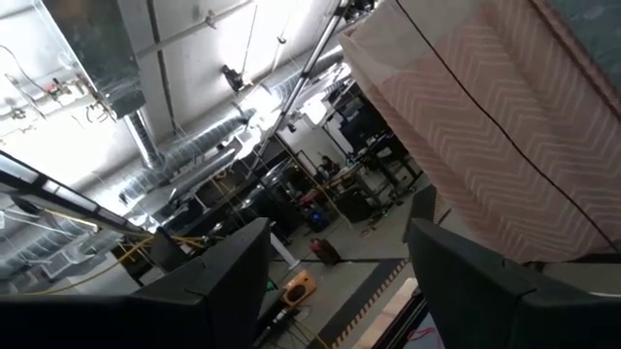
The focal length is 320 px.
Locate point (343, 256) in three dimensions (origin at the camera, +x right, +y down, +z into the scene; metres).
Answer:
(0.440, 1.146, 4.571)

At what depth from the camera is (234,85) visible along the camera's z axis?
455.1 cm

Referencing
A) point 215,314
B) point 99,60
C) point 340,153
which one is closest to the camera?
point 215,314

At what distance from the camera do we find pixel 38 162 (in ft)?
9.69

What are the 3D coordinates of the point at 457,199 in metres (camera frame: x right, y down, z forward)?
(0.894, 0.139, 1.964)

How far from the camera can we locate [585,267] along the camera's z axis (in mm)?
1665

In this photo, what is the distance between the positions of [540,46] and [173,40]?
3124mm

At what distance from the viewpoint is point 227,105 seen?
16.383ft

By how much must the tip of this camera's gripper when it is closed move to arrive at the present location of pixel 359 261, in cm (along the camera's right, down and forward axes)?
(57.7, 105.8, 393.8)

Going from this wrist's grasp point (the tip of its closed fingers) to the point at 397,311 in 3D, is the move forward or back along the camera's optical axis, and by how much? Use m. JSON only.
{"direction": "forward", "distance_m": 0.748}

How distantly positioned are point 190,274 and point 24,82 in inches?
126.74

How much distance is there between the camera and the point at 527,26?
4.563 ft

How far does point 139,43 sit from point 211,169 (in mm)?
2843

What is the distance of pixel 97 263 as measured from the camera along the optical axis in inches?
198.02

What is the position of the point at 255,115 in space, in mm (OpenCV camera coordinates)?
(-952, -1007, 5237)

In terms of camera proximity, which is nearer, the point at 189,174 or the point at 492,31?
the point at 492,31

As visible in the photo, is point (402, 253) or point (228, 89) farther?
point (228, 89)

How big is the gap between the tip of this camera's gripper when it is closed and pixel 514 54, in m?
1.75

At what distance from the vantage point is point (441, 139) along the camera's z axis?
180.1 centimetres

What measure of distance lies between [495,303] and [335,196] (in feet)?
18.28

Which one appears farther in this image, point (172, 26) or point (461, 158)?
point (172, 26)

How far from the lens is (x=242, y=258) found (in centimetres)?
7.6

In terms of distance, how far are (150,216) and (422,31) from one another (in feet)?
16.91

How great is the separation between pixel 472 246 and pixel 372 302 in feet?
10.16

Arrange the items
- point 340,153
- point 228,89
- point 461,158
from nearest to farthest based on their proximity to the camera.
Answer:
point 461,158
point 228,89
point 340,153

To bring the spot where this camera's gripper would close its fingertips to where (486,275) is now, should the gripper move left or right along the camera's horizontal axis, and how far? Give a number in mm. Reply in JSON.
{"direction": "right", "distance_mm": 26}

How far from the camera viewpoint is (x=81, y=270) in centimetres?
485.8
